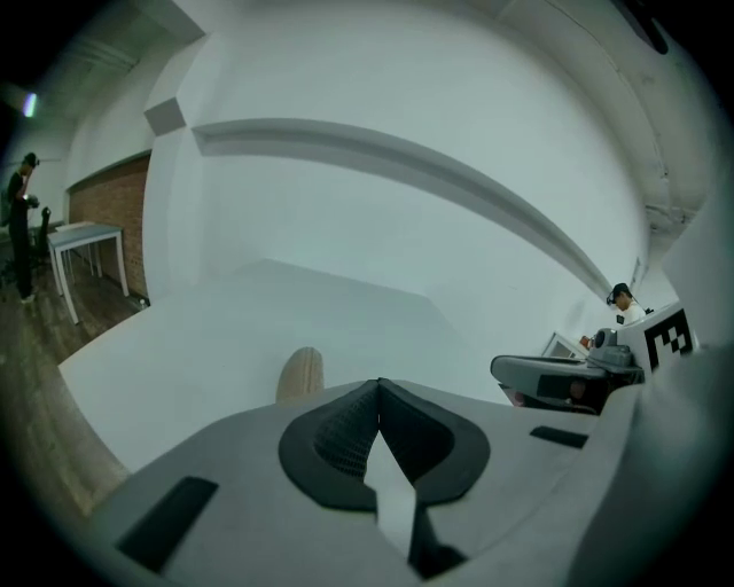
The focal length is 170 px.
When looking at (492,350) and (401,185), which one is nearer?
(401,185)

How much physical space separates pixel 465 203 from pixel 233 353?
1164mm

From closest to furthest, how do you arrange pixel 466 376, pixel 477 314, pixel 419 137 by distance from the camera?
1. pixel 466 376
2. pixel 419 137
3. pixel 477 314

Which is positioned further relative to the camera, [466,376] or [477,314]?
[477,314]

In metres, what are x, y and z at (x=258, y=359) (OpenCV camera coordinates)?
(-0.240, 0.141, 0.311)

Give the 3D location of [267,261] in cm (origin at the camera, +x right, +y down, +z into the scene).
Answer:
(-58.4, -16.7, 86.6)

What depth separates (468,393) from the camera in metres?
0.369

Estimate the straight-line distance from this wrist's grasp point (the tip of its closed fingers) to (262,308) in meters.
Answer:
0.503

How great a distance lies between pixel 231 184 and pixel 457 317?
5.420ft

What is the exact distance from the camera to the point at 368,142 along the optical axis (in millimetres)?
707

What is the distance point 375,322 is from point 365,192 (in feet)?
2.179

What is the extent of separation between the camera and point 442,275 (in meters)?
0.992

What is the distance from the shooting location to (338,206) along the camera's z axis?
2.757 feet

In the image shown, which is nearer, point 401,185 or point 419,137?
point 419,137

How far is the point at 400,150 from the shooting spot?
2.353 ft

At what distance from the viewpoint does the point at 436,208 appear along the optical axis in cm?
85.5

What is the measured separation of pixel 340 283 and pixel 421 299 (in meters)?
0.462

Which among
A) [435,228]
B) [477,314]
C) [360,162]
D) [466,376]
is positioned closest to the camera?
[466,376]

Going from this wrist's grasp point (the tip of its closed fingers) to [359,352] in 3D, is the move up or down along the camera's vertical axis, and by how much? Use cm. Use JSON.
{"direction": "down", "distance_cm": 10.2}

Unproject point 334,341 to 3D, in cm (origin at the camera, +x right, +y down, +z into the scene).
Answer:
(-10.4, 13.1, 44.6)

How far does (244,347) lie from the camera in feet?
1.058

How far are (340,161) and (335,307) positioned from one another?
74.4 centimetres

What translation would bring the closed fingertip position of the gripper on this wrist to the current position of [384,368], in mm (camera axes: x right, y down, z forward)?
(20, 132, 289)

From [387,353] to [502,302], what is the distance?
1089 mm

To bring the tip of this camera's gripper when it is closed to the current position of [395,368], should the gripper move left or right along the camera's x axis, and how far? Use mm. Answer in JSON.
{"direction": "right", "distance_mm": 46}

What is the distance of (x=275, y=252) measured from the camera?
35.81 inches

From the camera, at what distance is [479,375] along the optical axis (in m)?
0.445
